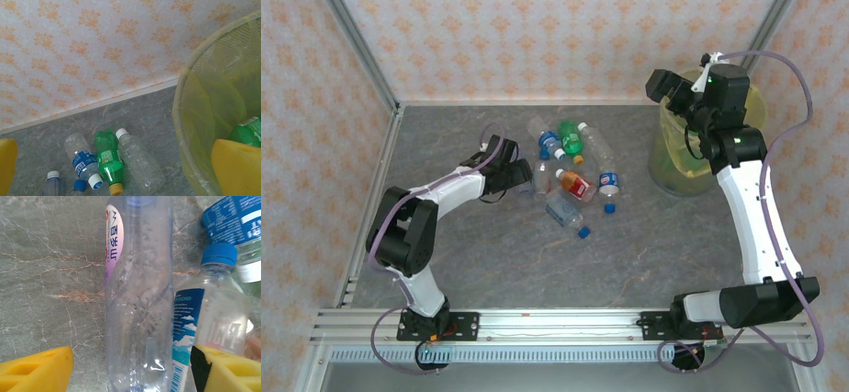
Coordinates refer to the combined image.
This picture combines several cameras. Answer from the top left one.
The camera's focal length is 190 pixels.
Q: Tell me how much farther the gripper must advance to line up with the green bottle at [253, 132]. Answer in m. Just the number.
A: 0.172
Q: Which way should I jog the tool to line it up with the green bottle at [253, 132], left or right?
A: right
